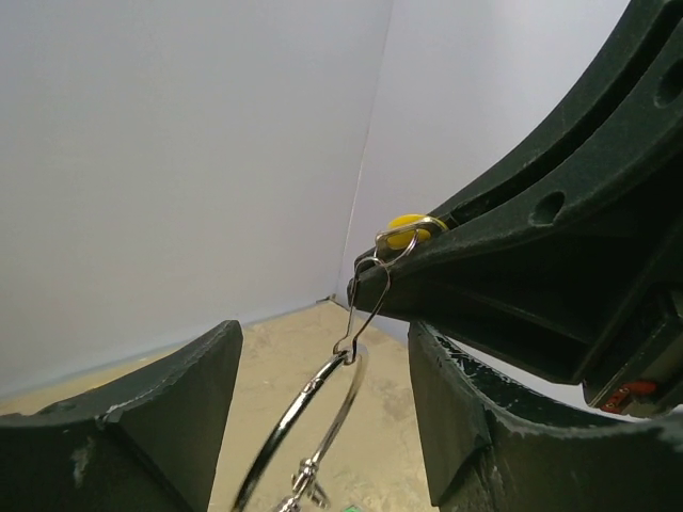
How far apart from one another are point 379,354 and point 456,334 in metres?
0.621

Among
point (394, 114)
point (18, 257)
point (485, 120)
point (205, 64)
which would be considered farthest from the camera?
point (394, 114)

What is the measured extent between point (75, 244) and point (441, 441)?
56.9cm

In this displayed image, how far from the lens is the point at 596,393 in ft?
0.390

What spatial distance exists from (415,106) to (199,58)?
0.389 meters

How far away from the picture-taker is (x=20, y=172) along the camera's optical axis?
0.460m

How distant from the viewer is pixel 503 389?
85mm

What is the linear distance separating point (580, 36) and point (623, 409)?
629 mm

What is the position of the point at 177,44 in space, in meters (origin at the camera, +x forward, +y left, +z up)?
(0.529, 0.218, 0.278)

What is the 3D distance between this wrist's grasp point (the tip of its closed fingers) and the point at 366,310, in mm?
17

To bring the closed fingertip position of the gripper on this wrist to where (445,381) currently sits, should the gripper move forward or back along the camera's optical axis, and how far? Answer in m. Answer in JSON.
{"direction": "back", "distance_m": 0.052}

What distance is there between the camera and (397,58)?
0.780 metres

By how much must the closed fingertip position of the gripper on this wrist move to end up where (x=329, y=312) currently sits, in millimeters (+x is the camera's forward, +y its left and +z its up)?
(713, 29, -83)

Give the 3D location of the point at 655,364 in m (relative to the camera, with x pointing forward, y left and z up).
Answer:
(0.101, -0.076, -0.026)

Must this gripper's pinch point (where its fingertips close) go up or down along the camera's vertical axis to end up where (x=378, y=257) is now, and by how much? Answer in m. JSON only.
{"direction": "up", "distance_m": 0.026}

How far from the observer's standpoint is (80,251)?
1.754 ft

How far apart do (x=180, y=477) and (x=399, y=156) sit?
767mm

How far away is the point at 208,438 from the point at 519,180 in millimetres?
109

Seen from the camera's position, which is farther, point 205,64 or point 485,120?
point 485,120

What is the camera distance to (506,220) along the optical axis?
0.107 m

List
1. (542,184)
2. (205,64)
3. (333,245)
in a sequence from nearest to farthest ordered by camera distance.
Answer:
(542,184), (205,64), (333,245)

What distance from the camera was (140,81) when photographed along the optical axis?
51.4cm

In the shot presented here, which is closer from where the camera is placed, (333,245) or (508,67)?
(508,67)

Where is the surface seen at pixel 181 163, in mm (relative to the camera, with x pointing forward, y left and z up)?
(590, 236, 137)

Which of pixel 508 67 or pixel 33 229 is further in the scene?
pixel 508 67

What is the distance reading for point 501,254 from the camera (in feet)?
0.383

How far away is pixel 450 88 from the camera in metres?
0.714
